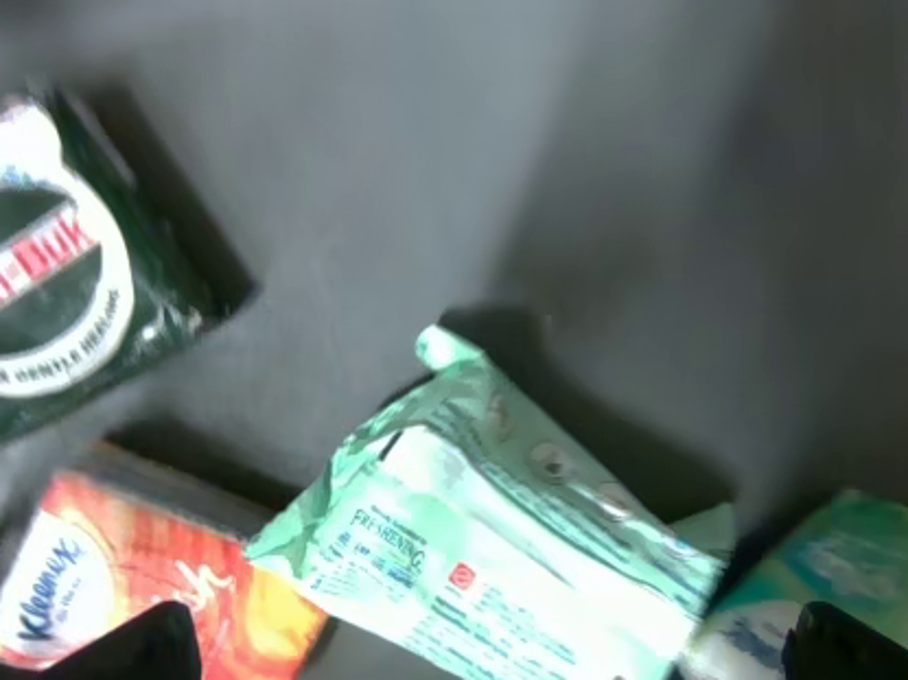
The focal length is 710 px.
- end effector to the green packet at pixel <464, 538> axial: 0.06 meters
